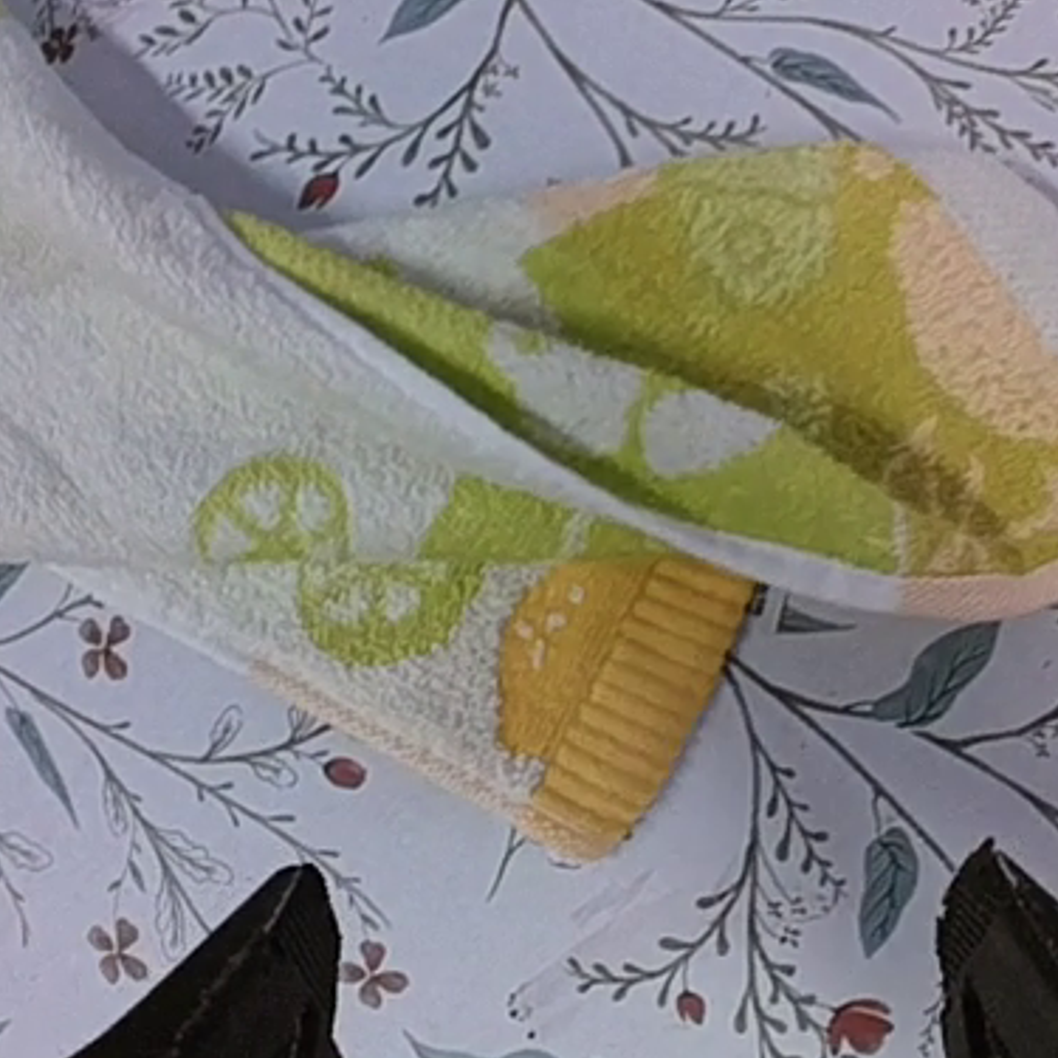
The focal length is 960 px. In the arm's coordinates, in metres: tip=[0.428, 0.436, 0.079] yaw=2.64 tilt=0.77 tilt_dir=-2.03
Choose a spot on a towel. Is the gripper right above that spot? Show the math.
Towel: at (464, 472)
Where the gripper would land: (659, 847)
Error right in the image ≈ -0.031 m
Error up in the image ≈ 0.064 m
Image right, in the arm's axes = (cos(yaw), sin(yaw)) = (cos(2.64), sin(2.64)) = (-0.877, 0.481)
Image up, in the arm's axes = (-sin(yaw), cos(yaw)) = (-0.481, -0.877)
Move = error right × image right + error up × image up = -0.031 × (-0.877, 0.481) + 0.064 × (-0.481, -0.877) = (-0.004, -0.071) m
Goal = tip + move = (0.428, 0.436) + (-0.004, -0.071) = (0.424, 0.365) m
Distance to move = √((-0.004)² + (-0.071)²) = 0.071 m
Lined up (within 0.02 m)? 0.071 ≥ 0.02, so no
